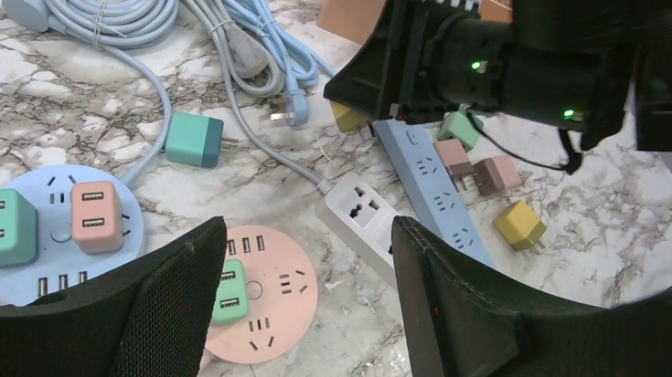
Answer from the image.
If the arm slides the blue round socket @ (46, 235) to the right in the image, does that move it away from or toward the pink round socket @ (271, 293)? toward
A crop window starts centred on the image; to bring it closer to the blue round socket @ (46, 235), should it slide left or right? left
